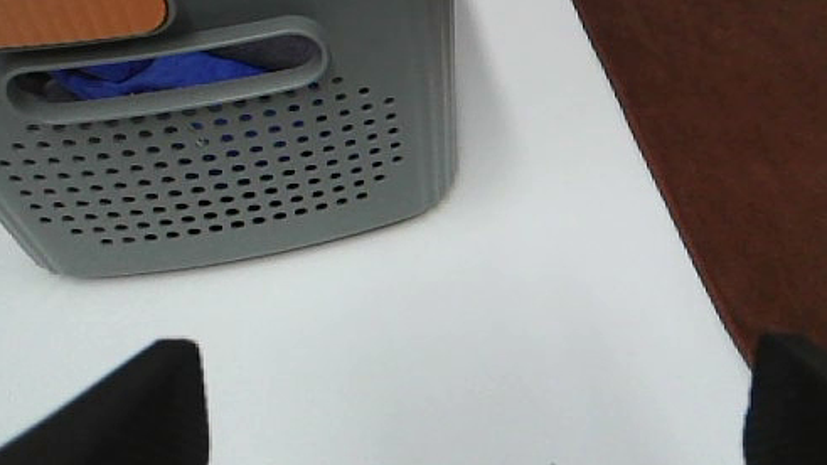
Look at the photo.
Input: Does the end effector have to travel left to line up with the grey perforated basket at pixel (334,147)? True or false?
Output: true
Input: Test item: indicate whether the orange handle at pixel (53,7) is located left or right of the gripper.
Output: left
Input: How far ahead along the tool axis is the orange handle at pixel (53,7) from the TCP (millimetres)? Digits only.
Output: 186
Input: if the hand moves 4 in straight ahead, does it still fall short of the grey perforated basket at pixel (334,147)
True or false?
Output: true
